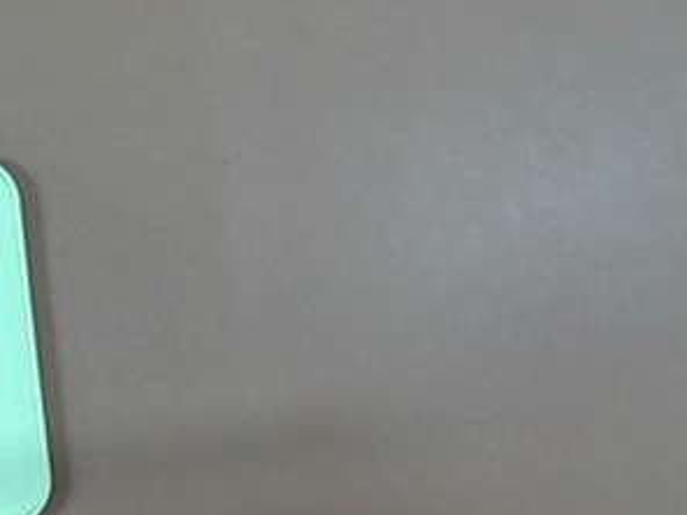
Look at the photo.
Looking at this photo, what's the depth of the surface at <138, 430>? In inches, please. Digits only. 25.0
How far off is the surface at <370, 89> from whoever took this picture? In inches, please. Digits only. 25.0
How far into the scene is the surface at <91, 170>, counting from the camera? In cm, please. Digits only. 64.4
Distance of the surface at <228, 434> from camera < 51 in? Yes
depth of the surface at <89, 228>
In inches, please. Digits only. 25.3
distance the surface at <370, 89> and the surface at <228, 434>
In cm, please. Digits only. 26.1
